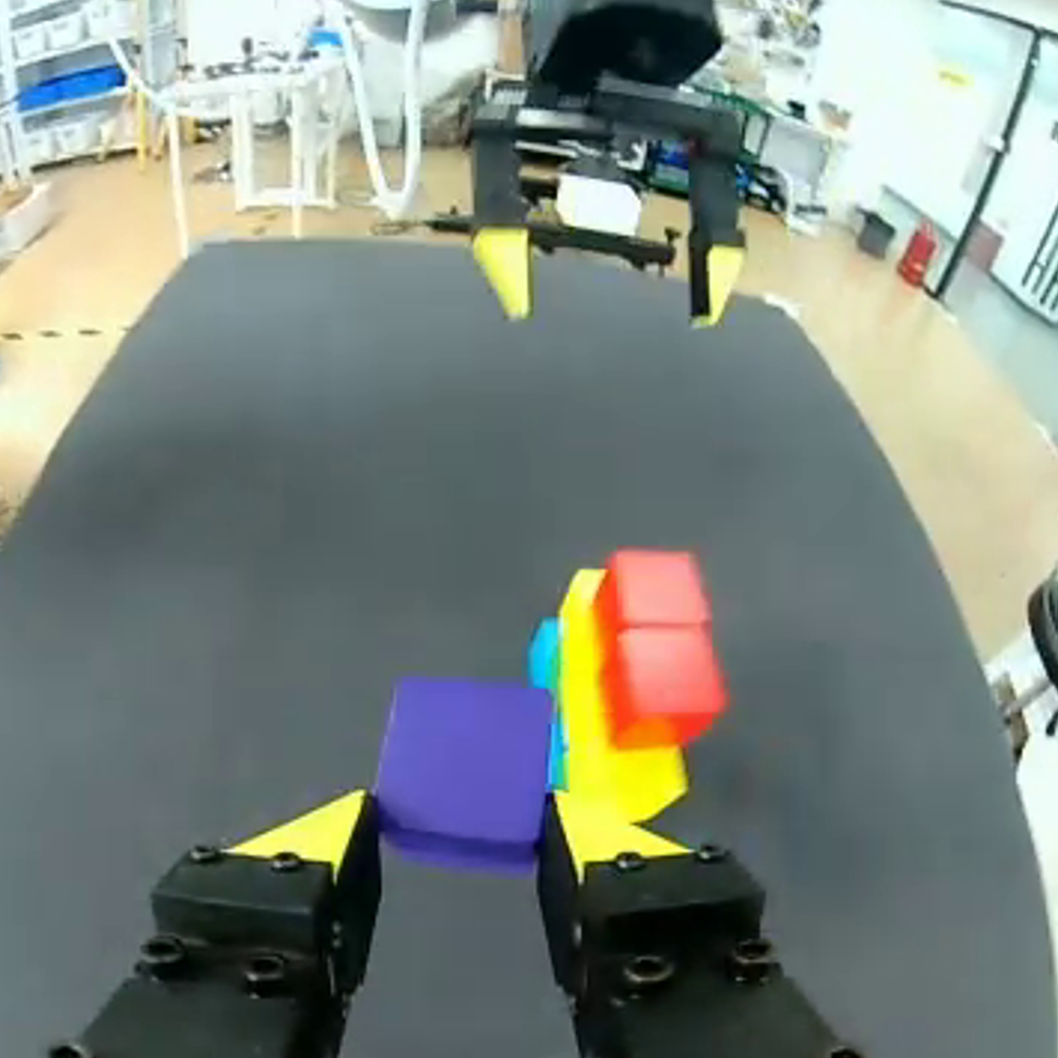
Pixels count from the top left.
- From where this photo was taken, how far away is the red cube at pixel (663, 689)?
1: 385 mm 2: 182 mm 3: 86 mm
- 2
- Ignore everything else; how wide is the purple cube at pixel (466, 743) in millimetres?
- 28 mm
